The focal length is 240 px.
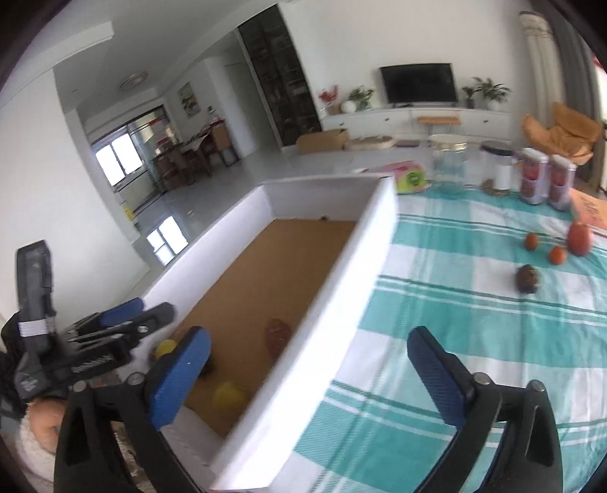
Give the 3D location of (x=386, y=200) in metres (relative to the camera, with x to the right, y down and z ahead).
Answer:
(0.125, -0.070, 0.335)

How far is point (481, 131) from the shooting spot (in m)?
1.770

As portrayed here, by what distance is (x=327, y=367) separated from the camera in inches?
8.40

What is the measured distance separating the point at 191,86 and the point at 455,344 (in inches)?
203.56

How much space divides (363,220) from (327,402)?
0.699ft

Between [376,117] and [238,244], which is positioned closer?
[238,244]

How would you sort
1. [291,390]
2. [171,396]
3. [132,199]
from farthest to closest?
[132,199] → [291,390] → [171,396]

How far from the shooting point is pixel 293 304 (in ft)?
1.079

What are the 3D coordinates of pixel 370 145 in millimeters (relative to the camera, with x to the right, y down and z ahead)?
(731, -1137, 2379)

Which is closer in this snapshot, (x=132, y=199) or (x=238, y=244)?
(x=238, y=244)

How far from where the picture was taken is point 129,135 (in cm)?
365.2

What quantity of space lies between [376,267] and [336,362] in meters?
0.147

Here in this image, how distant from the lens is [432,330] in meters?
0.236

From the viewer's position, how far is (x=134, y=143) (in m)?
3.837

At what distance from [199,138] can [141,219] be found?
1.824 m

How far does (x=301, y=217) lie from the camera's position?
533mm

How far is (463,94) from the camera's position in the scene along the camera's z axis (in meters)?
1.746
